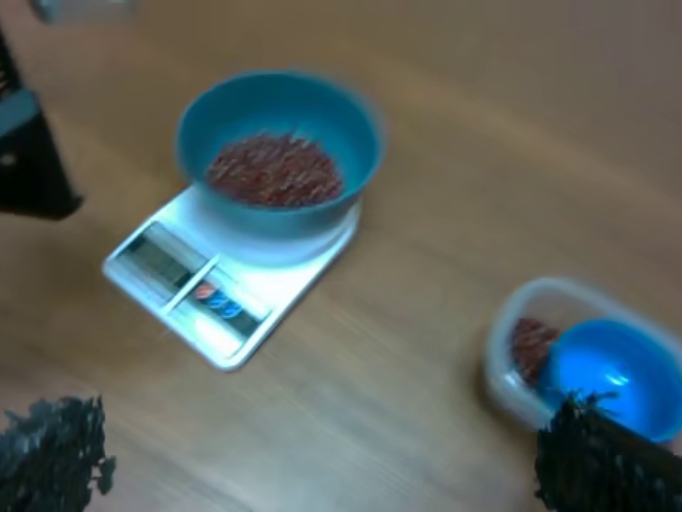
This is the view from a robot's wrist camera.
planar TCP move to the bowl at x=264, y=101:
Left by 0.064m, up by 0.021m
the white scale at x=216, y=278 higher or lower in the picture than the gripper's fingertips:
Higher
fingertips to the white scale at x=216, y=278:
0.316m
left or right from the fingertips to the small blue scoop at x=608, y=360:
Right
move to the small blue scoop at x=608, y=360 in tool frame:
Right by 0.208m, down by 0.143m, forward by 0.208m
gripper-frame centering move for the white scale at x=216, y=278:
Left by 0.098m, down by 0.112m
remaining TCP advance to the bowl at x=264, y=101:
0.390m
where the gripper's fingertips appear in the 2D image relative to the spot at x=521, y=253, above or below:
Below
